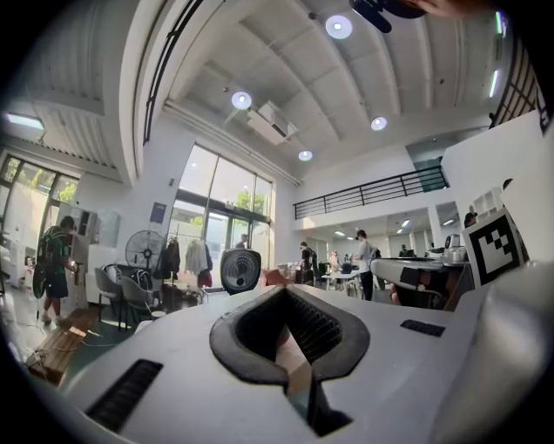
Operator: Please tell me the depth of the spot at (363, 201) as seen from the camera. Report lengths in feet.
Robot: Somewhere near 13ft.
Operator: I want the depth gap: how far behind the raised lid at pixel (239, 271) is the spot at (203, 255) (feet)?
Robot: 7ft behind.
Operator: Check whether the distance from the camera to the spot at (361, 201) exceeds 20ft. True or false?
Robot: false
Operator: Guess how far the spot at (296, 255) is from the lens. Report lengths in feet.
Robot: The spot at (296, 255) sits about 19ft away.
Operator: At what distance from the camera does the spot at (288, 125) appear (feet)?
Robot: It's 12ft away.
